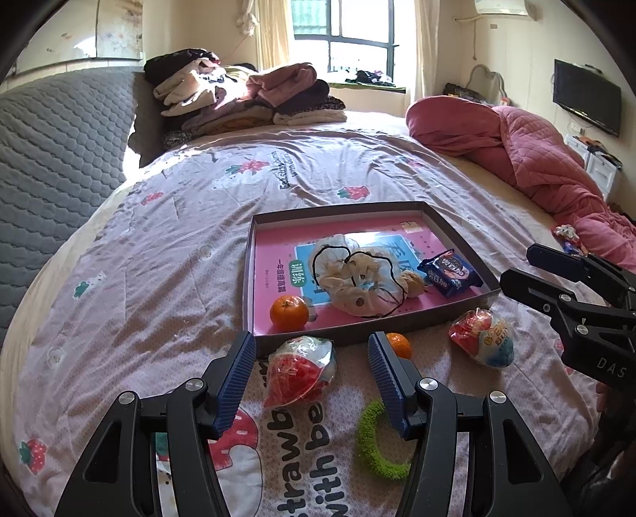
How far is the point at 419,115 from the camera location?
0.745 metres

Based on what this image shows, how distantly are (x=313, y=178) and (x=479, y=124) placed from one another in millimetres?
694

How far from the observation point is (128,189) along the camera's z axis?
56.0cm

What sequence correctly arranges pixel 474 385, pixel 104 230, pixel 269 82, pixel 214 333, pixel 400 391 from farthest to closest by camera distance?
pixel 269 82 → pixel 104 230 → pixel 214 333 → pixel 474 385 → pixel 400 391

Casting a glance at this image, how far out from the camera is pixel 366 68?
2.443m

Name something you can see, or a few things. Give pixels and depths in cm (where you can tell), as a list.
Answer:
- red wrapped toy egg (298, 370): 16.8 cm
- blue snack packet (451, 275): 26.1 cm
- shallow brown box (453, 235): 33.2 cm
- grey padded headboard (60, 139)
- blue-and-red wrapped egg (483, 337): 18.3 cm
- green hair ring (374, 446)

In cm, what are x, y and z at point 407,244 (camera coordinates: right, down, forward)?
(14.0, -4.2, 35.0)

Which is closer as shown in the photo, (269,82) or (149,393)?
(149,393)

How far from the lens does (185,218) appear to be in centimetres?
41.8

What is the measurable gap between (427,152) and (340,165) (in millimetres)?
310

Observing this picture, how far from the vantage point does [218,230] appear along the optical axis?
0.378 meters

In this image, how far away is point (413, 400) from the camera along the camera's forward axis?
0.070m

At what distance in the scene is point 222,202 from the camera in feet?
1.491

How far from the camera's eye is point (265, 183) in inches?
20.00

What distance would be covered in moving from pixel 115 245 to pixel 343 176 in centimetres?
51.5

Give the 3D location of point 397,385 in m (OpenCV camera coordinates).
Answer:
(0.030, 0.040, 0.078)

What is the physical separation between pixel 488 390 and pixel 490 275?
14.9 cm

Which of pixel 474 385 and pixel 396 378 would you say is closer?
pixel 396 378
